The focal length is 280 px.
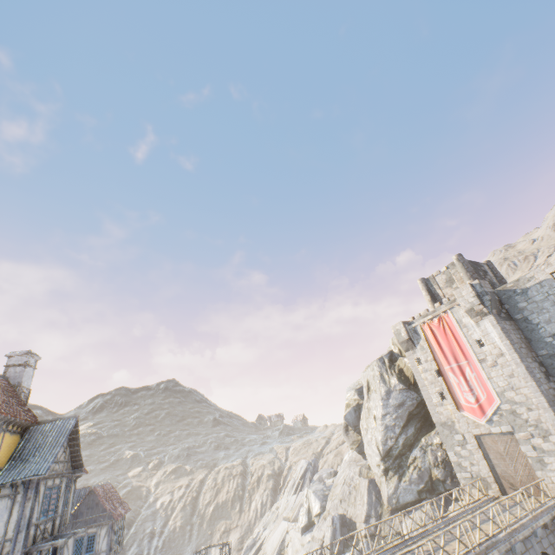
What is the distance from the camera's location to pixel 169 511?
52.2 m

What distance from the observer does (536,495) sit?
61.9ft

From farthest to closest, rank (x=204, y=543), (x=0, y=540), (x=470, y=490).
(x=204, y=543), (x=470, y=490), (x=0, y=540)

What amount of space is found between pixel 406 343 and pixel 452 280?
8963mm

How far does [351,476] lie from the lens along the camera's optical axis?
116 feet

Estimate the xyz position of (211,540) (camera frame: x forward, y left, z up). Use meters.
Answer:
(44.94, 10.74, -42.62)

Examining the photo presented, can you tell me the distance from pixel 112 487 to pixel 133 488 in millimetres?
37980

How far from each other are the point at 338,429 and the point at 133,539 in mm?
50789

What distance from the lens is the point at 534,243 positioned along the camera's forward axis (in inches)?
3000

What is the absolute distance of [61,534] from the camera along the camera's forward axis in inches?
613

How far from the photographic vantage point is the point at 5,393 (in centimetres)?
1616

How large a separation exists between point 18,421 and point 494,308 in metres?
32.9

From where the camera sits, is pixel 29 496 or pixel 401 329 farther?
pixel 401 329

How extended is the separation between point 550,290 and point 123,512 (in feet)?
143

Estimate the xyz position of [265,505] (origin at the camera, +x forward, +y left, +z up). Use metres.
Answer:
(49.53, 2.09, -40.63)

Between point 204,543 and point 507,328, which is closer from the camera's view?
point 507,328

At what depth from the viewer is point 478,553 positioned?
13305 mm

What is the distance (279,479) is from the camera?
5766cm

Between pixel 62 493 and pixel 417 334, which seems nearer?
pixel 62 493

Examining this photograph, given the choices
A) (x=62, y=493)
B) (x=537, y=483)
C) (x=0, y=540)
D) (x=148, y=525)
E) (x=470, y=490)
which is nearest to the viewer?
(x=0, y=540)

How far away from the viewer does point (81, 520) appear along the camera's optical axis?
81.9 ft

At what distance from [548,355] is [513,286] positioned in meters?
5.72

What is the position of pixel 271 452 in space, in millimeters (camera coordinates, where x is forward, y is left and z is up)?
(73188, 1487, -46085)
